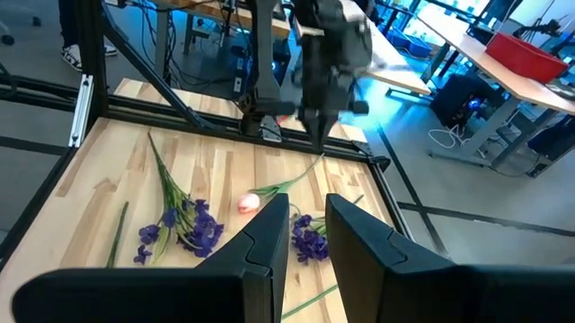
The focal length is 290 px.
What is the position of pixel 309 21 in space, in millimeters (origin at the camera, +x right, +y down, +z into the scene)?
(40, -230, 490)

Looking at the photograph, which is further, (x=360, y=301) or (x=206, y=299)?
(x=360, y=301)

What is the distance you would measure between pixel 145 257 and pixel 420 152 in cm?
272.9

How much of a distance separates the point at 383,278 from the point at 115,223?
0.552m

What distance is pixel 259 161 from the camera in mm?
736

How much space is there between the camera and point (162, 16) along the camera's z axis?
146.4 centimetres

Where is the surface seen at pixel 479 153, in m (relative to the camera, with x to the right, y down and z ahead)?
(2.014, -0.049, 3.015)

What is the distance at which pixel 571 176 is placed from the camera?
11.192ft

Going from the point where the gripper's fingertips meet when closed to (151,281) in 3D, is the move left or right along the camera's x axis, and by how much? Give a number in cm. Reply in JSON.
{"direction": "left", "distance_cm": 2.6}

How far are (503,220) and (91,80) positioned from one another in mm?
2866

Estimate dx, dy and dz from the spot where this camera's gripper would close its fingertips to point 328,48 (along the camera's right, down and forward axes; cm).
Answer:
(5.7, -19.5, 35.6)

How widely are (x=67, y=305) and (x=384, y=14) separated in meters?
4.643

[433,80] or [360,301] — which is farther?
[433,80]

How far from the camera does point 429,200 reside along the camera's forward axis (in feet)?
7.336

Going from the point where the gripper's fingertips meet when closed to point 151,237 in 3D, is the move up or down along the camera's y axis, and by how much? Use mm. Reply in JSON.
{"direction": "down", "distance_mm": 116}

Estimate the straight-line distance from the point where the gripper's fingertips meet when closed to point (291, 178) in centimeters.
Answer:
62.3

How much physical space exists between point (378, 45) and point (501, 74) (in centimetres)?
133.5

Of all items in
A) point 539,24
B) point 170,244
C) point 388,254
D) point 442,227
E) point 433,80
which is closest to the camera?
point 388,254

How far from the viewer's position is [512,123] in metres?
2.872

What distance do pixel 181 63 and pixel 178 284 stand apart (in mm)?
2669

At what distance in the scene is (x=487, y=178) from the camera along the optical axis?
2794 millimetres

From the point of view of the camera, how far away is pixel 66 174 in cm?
54.4

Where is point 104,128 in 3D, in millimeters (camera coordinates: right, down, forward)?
(-408, -67, 654)

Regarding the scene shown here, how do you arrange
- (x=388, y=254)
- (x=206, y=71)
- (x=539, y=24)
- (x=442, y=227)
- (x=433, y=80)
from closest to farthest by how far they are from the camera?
(x=388, y=254), (x=442, y=227), (x=206, y=71), (x=539, y=24), (x=433, y=80)

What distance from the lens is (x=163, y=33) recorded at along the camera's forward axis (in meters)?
1.524

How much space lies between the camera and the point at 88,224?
1.604ft
